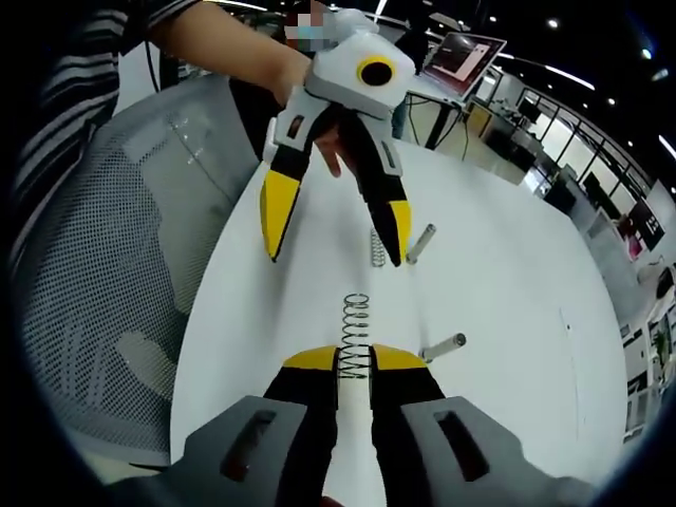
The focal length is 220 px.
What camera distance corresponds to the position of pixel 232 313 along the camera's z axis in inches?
7.17

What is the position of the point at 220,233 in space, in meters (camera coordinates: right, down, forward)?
(-0.165, -0.022, 0.259)

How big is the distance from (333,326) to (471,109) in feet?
17.98

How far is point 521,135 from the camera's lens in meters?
3.20

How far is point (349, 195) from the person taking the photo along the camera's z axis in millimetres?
320

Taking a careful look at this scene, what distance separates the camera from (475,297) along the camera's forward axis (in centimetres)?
25.2

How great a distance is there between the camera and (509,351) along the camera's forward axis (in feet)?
0.69

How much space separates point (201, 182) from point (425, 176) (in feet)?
1.29

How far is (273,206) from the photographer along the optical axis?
12.1 cm

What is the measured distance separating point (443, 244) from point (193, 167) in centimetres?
35.2

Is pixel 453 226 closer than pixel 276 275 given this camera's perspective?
No

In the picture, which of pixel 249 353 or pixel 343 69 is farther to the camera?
pixel 249 353

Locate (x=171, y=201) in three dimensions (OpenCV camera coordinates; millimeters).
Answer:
(-197, -56, 191)

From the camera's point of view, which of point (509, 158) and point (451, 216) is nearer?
point (451, 216)

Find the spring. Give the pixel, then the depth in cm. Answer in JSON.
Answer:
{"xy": [356, 331], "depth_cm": 19.9}

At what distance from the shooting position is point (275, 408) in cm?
5.2

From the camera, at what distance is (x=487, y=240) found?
1.100ft

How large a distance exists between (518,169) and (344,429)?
17.477 ft
